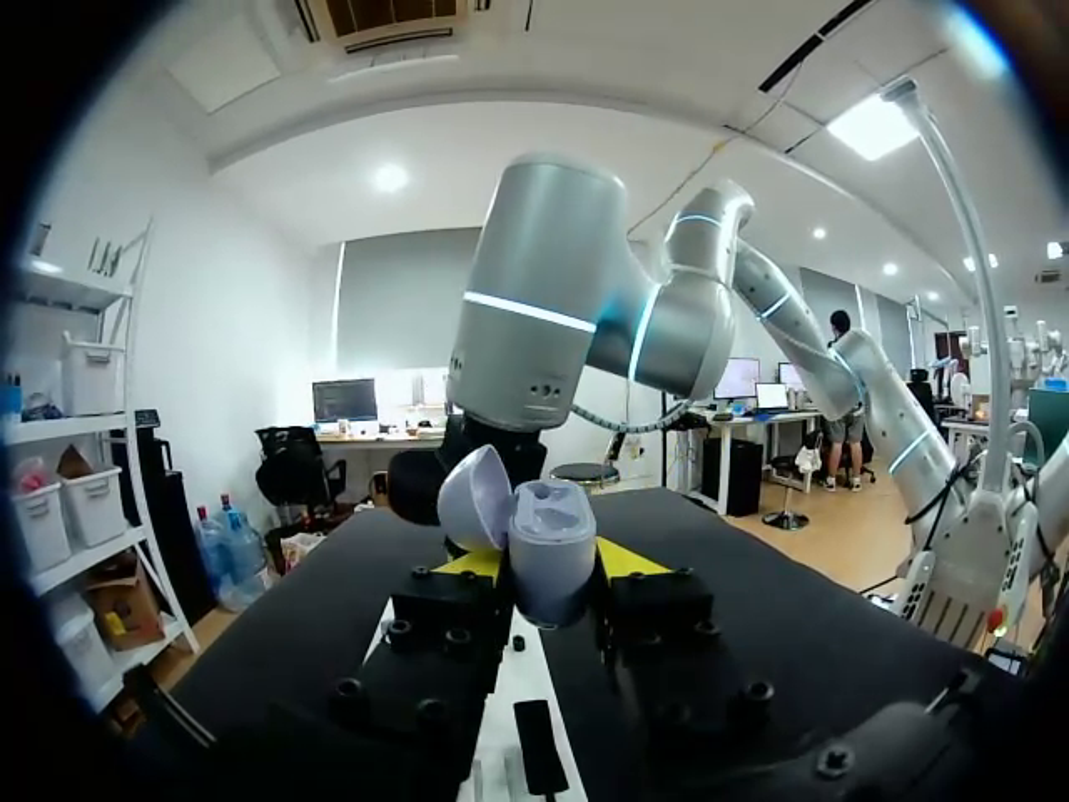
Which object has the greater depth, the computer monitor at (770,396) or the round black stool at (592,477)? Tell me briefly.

The computer monitor is farther.

